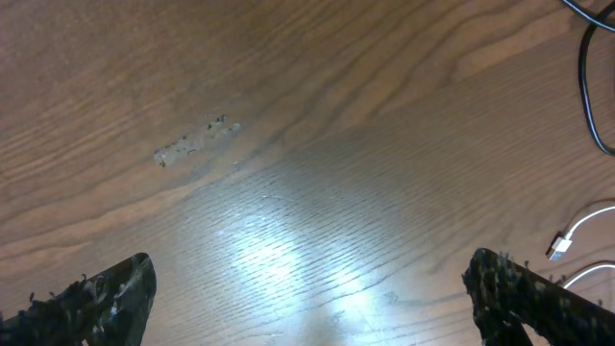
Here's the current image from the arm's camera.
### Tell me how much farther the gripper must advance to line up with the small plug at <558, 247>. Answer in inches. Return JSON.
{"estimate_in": 7.2}

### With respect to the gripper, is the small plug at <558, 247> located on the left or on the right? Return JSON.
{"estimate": "right"}

